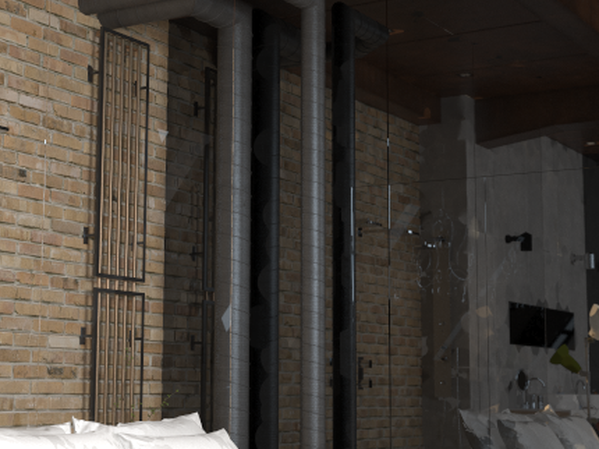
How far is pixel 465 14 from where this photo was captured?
661cm

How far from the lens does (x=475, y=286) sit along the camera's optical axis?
6.41 m

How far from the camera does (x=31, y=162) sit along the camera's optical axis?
15.8 ft

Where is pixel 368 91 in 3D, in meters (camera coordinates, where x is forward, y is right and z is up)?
(6.84, 0.37, 0.73)

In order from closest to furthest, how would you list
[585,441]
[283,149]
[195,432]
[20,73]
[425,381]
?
[20,73]
[195,432]
[585,441]
[425,381]
[283,149]

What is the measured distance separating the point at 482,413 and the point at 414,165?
1.33 metres

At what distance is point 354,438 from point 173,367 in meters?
1.44

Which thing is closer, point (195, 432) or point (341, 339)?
point (195, 432)

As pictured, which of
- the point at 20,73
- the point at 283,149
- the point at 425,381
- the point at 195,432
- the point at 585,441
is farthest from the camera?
the point at 283,149

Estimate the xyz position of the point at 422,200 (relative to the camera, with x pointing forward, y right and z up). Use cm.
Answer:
(661, 64, 13)

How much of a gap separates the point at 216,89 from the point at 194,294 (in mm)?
1031

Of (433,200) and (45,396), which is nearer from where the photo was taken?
(45,396)

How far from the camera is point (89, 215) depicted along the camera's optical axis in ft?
16.8

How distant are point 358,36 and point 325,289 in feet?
4.65

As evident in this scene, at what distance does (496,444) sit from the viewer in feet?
20.6

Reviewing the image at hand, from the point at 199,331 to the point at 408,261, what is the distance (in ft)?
4.41

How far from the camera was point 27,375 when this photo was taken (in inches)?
186

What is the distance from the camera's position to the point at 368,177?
6778 mm

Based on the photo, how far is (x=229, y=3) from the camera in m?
6.20

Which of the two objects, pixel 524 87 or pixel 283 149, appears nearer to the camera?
pixel 524 87

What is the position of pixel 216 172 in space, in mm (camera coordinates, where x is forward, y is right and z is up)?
(6012, -403, 254)

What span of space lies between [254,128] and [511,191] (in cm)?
159

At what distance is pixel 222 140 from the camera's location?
607 centimetres
